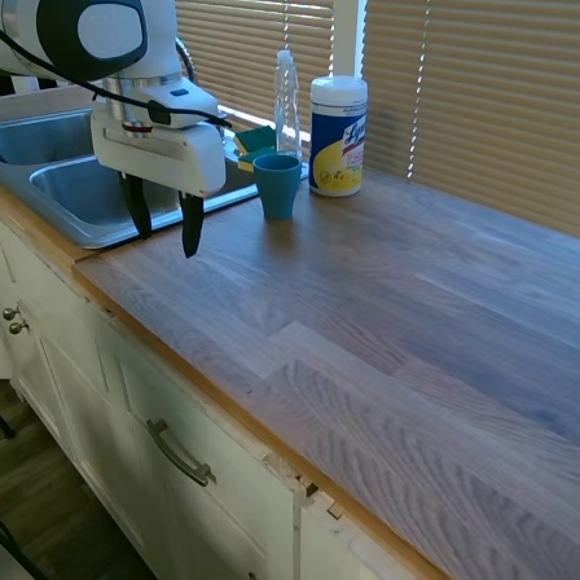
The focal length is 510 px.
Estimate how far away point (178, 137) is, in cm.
53.8
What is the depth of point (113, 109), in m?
0.554
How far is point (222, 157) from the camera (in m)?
0.567
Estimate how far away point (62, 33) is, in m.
0.426
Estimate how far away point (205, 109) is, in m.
0.541
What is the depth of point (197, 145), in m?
0.537
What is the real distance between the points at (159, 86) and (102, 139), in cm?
13.9
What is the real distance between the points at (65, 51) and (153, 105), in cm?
10.7
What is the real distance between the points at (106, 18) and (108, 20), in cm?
0.2
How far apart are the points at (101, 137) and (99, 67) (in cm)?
18.7
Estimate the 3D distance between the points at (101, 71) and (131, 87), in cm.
6.7
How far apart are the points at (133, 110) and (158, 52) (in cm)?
6.5
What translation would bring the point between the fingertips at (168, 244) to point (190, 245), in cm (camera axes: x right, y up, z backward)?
3.7, -0.3, 3.7
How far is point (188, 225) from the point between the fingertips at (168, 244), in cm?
7.4
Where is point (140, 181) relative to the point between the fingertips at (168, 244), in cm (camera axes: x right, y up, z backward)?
-3.2, 7.9, 2.0
